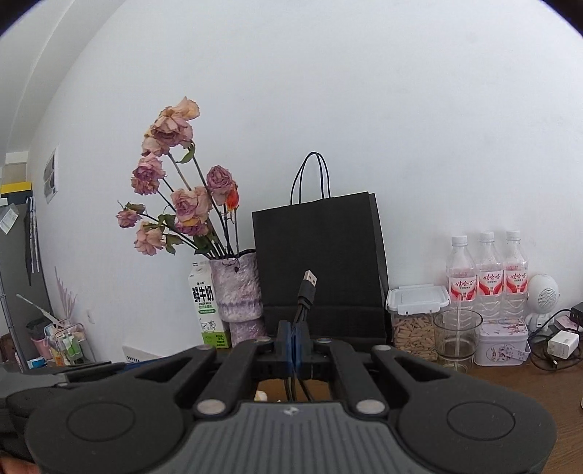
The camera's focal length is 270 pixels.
From the look of it, the tin at x=503, y=345 is 353 millimetres from the camera.
The depth at point x=121, y=224 is 599 millimetres.
The depth gap between the snack jar at x=415, y=317 and the farther point x=117, y=268 is 571 millimetres.
Between point x=228, y=50 and point x=101, y=312, the lens is nearest to point x=228, y=50.
The camera is separated from point x=346, y=58 by 490 millimetres.
Point x=117, y=268 lies at a distance from the tin at x=503, y=345 of about 1322 millimetres.
As the crow flies, the snack jar at x=415, y=317 to point x=346, y=58 is 583 millimetres.
